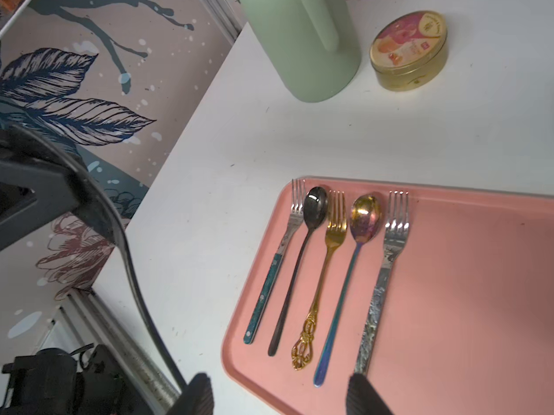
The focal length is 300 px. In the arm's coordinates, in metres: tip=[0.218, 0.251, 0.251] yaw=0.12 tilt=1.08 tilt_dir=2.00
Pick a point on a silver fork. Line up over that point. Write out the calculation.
Silver fork: pixel (398, 198)
Spot straight below the gripper: (407, 404)
Offset right in the image ~ 0.031 m (measured parallel to the ground, though from here the point appears left of the landing spot)
Offset up in the image ~ 0.201 m
Image right, in the arm's axes = (cos(yaw), sin(yaw)) = (cos(0.12), sin(0.12)) = (0.993, 0.120)
Image up, in the arm's axes = (-sin(yaw), cos(yaw)) = (-0.120, 0.993)
Move = offset right * image right + offset up * image up = 0.031 * (0.993, 0.120) + 0.201 * (-0.120, 0.993) = (0.007, 0.203) m
Goal = tip + move = (0.218, 0.251) + (0.007, 0.203) = (0.225, 0.454) m
Distance to move = sqrt(0.007**2 + 0.203**2) = 0.203 m
Already lined up (within 0.02 m)? 0.203 >= 0.02, so no
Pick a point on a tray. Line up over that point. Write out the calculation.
Tray: pixel (524, 370)
Spot straight below the gripper: (407, 404)
Offset right in the image ~ 0.096 m
Offset up in the image ~ 0.023 m
Image right, in the arm's axes = (cos(yaw), sin(yaw)) = (cos(0.12), sin(0.12)) = (0.993, 0.120)
Image up, in the arm's axes = (-sin(yaw), cos(yaw)) = (-0.120, 0.993)
Move = offset right * image right + offset up * image up = 0.096 * (0.993, 0.120) + 0.023 * (-0.120, 0.993) = (0.093, 0.034) m
Goal = tip + move = (0.218, 0.251) + (0.093, 0.034) = (0.311, 0.285) m
Distance to move = sqrt(0.093**2 + 0.034**2) = 0.099 m
Already lined up (within 0.02 m)? 0.099 >= 0.02, so no
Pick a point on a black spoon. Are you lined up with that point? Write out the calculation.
Black spoon: pixel (316, 198)
Spot straight below the gripper: (407, 404)
Offset right in the image ~ -0.068 m
Offset up in the image ~ 0.227 m
Image right, in the arm's axes = (cos(yaw), sin(yaw)) = (cos(0.12), sin(0.12)) = (0.993, 0.120)
Image up, in the arm's axes = (-sin(yaw), cos(yaw)) = (-0.120, 0.993)
Move = offset right * image right + offset up * image up = -0.068 * (0.993, 0.120) + 0.227 * (-0.120, 0.993) = (-0.095, 0.217) m
Goal = tip + move = (0.218, 0.251) + (-0.095, 0.217) = (0.123, 0.468) m
Distance to move = sqrt((-0.095)**2 + 0.217**2) = 0.237 m
Lined up (within 0.02 m)? 0.237 >= 0.02, so no
